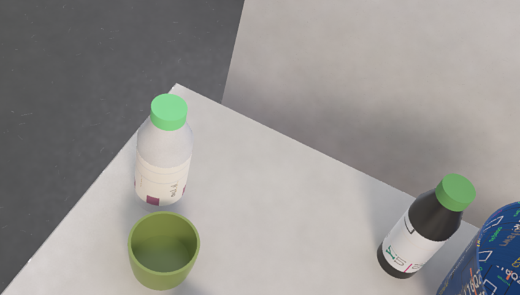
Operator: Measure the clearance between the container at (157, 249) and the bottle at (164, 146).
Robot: Approx. 21 millimeters.
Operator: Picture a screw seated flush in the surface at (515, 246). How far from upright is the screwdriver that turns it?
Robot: Approx. 83 degrees.
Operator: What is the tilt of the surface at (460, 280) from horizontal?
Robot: Approx. 83 degrees.
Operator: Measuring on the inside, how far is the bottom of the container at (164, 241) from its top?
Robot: Approx. 34 millimeters.
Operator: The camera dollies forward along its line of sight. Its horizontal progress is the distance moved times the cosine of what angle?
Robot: Approx. 50 degrees.
